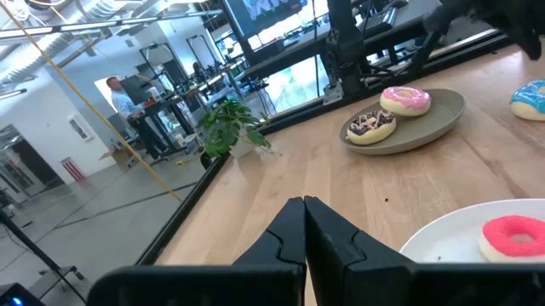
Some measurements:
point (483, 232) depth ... 215 mm
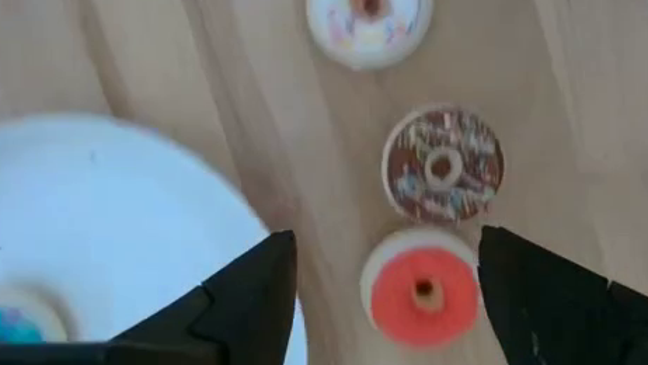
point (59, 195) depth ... 206 mm
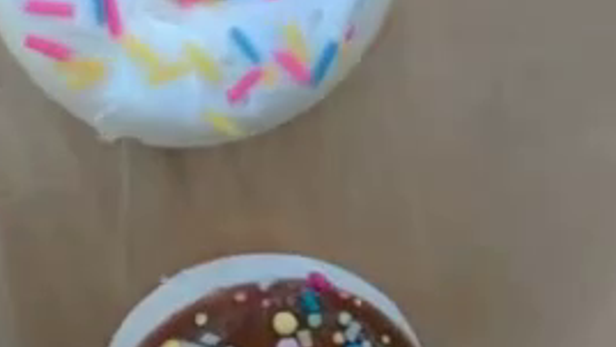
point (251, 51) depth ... 76 mm
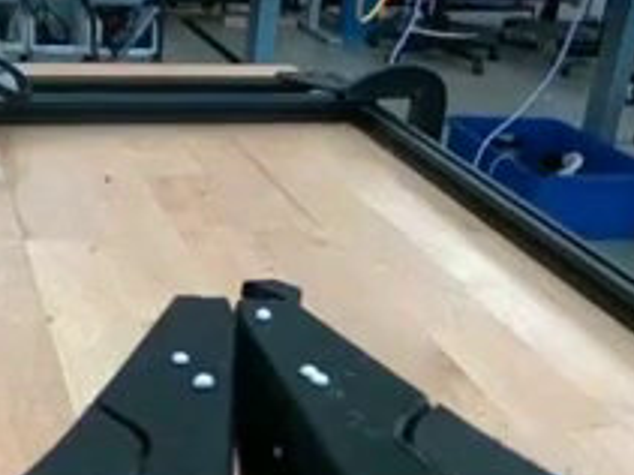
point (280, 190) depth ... 654 mm
